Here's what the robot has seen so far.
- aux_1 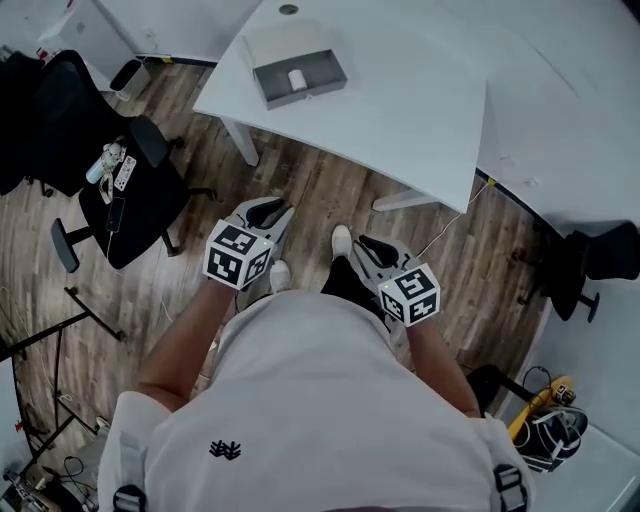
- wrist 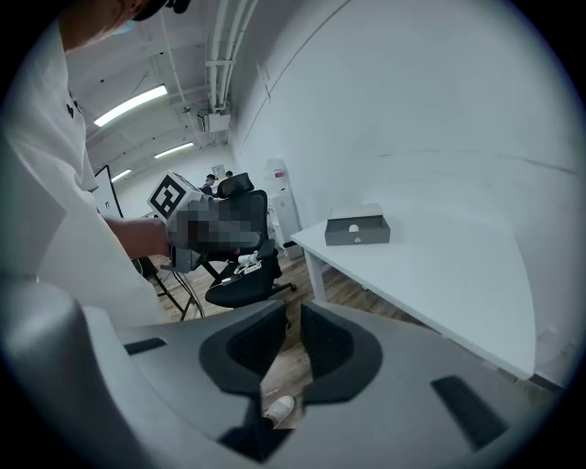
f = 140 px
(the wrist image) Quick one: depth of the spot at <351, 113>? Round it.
Roughly 67 cm from the viewpoint.
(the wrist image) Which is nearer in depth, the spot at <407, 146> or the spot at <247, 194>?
The spot at <407, 146> is nearer the lens.
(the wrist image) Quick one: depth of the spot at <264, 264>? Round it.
That's 104 cm.
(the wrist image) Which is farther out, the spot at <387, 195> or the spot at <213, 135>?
Probably the spot at <213, 135>.
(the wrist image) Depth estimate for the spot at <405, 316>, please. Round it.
About 77 cm.
